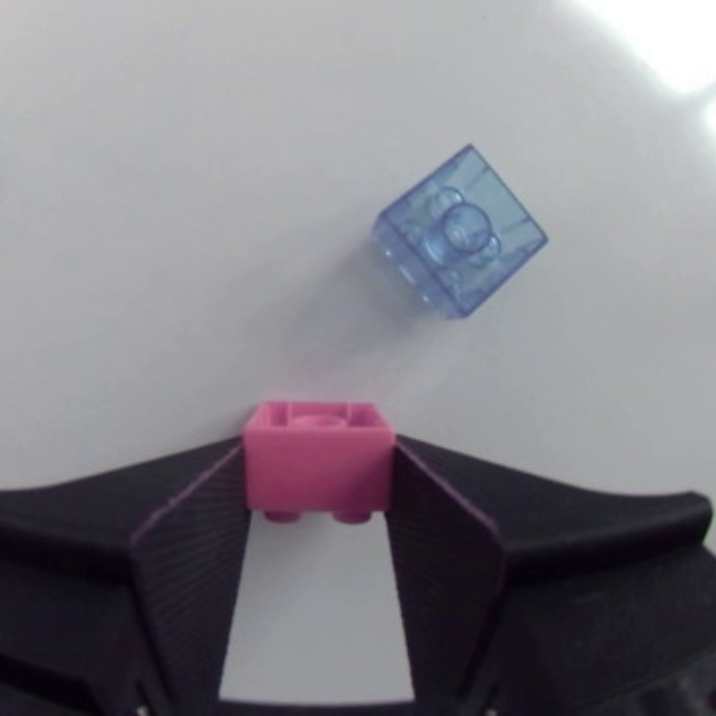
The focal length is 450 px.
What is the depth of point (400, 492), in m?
0.086
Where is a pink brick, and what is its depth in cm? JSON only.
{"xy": [317, 444], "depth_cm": 9.3}
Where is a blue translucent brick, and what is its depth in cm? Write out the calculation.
Position in the image: (458, 231)
Opposite edges: (417, 185), (499, 286)
Span in the image = sqrt((499 - 417)^2 + (286 - 185)^2) = 130 px
Real span ≈ 3.1 cm
Depth = focal length * real span / span in the image = 450 * 3.1 / 130 = 10.7 cm
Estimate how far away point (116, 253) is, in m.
0.122
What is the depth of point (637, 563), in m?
0.039
